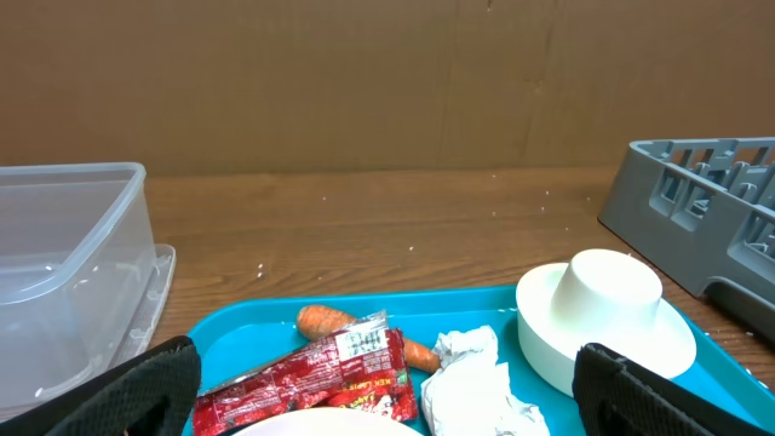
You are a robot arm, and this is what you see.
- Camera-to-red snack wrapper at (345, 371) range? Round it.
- About 0.26 m
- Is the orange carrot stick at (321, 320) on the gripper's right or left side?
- Left
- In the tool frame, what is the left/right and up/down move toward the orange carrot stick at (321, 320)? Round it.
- Left 0.05 m; down 0.13 m
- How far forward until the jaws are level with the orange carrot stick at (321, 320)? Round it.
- About 0.17 m
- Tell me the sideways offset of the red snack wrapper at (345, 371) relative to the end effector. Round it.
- Left 0.03 m
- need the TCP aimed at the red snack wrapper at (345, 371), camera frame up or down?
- Down
